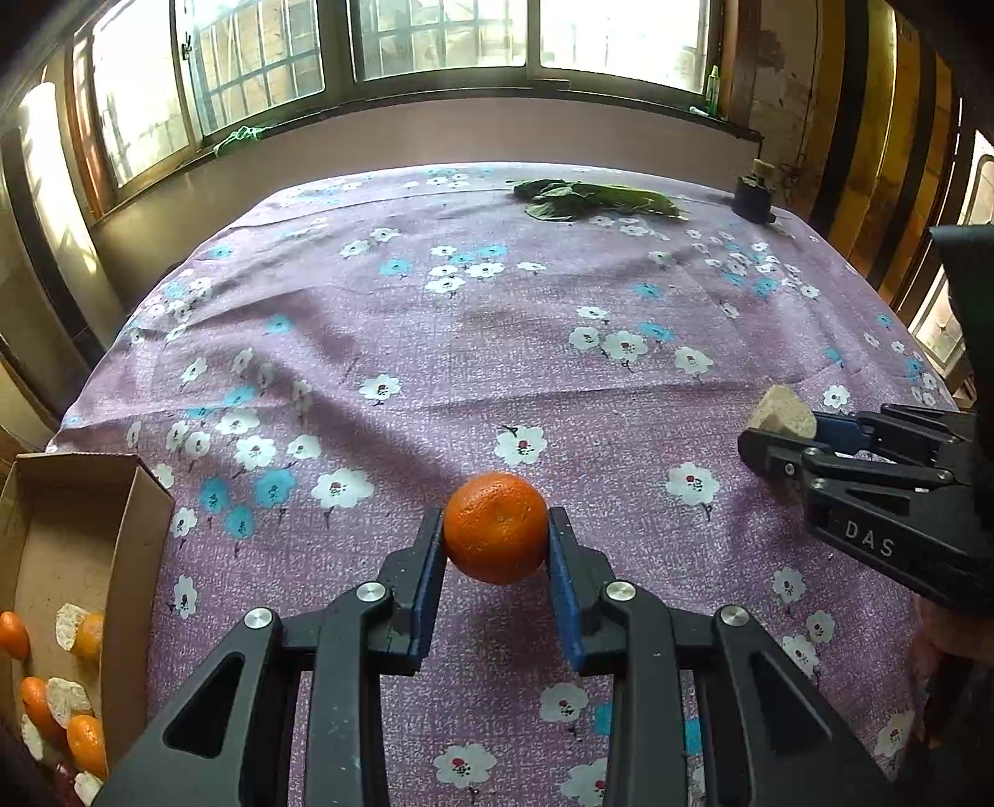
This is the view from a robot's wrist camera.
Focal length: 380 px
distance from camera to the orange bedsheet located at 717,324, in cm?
no orange bedsheet in view
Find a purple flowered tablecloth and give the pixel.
471,347
